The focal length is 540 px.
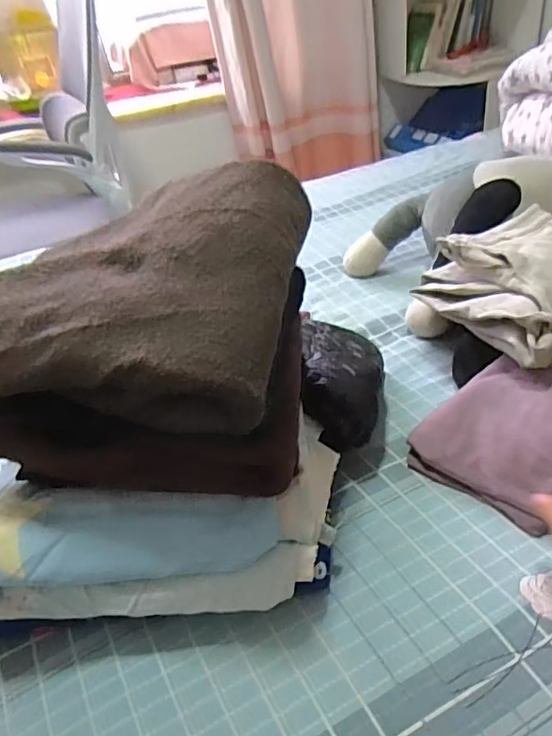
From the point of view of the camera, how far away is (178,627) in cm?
52.0

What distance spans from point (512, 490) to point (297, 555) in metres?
0.269

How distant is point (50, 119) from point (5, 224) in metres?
0.371

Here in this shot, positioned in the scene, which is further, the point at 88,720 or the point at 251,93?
the point at 251,93

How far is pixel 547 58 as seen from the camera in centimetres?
137.7

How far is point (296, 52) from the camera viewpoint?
2.139 meters

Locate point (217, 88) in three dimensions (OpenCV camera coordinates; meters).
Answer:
(-0.185, -0.961, 2.211)

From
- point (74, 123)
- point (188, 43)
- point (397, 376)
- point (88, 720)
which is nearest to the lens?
point (88, 720)

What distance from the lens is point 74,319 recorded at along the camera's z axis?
1.458 ft

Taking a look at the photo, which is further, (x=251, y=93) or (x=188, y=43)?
(x=188, y=43)

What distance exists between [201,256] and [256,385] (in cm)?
11.6

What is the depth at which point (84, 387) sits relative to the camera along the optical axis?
425mm

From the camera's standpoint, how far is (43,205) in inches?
69.86

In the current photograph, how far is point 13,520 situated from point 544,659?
0.503 metres

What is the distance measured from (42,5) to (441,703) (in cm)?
265.4

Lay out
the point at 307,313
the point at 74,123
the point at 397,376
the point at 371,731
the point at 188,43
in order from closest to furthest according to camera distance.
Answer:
the point at 371,731 < the point at 397,376 < the point at 307,313 < the point at 74,123 < the point at 188,43

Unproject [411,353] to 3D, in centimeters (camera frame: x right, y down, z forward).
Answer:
(22.6, -1.8, 87.6)

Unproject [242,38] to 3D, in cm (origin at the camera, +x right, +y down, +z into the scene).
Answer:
(-8.3, -101.2, 199.0)

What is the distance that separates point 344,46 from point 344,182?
83.6 centimetres

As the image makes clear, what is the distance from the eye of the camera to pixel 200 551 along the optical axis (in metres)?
0.486

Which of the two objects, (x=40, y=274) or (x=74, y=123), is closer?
(x=40, y=274)

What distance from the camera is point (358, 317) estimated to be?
0.994 metres

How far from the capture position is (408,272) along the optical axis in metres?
1.099
